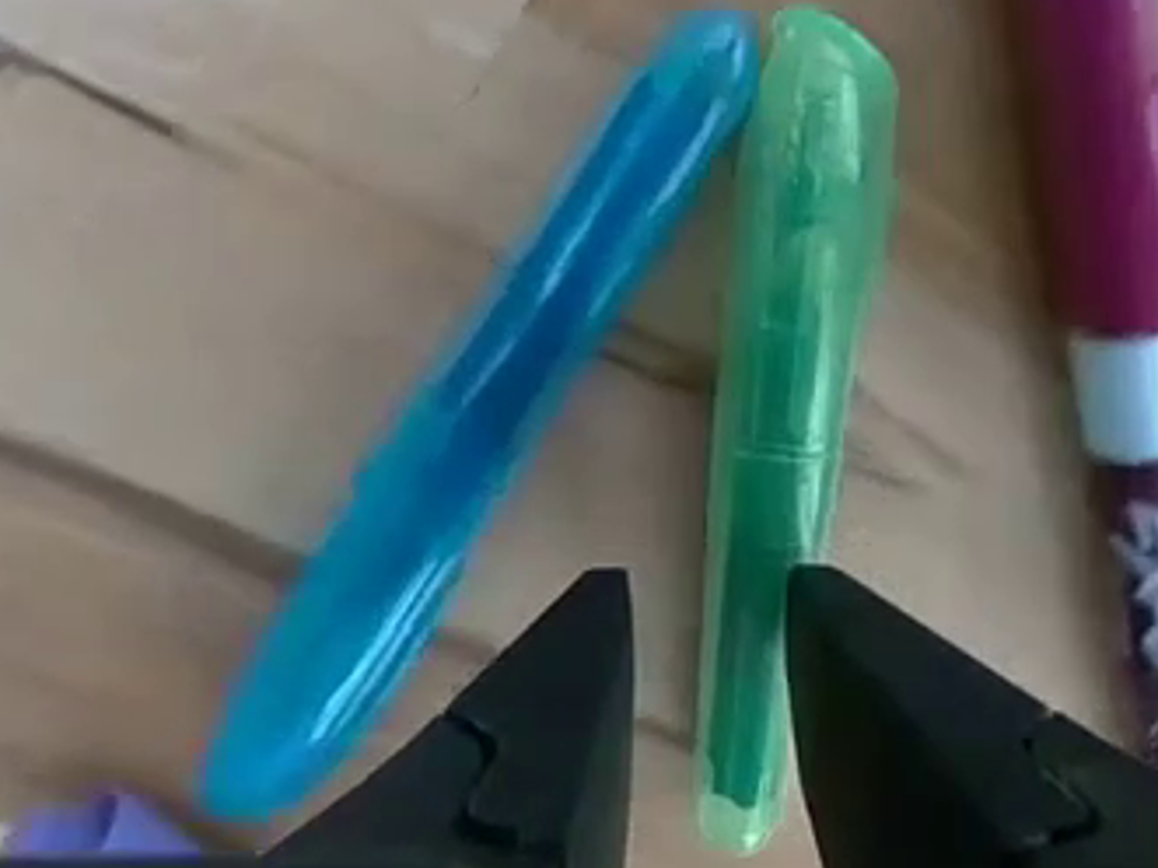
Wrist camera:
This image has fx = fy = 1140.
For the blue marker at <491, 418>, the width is 1.3 centimeters.
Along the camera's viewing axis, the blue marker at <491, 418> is 10.7 centimeters out.
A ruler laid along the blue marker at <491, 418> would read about 9.3 centimeters.
